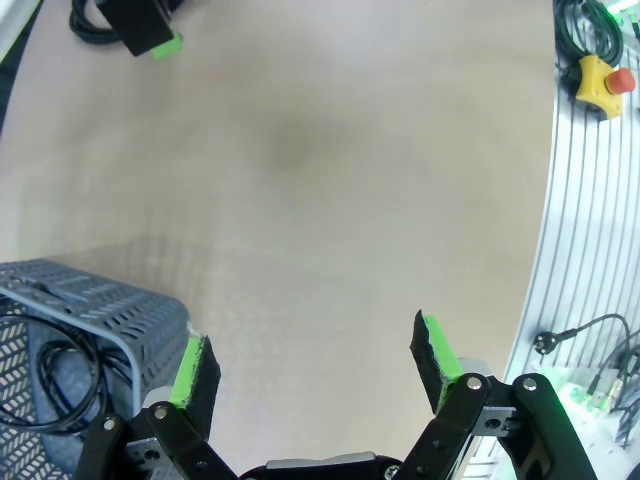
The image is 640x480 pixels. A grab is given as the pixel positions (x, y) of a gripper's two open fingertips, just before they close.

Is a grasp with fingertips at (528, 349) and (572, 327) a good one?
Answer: Yes

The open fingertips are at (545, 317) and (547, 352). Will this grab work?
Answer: Yes

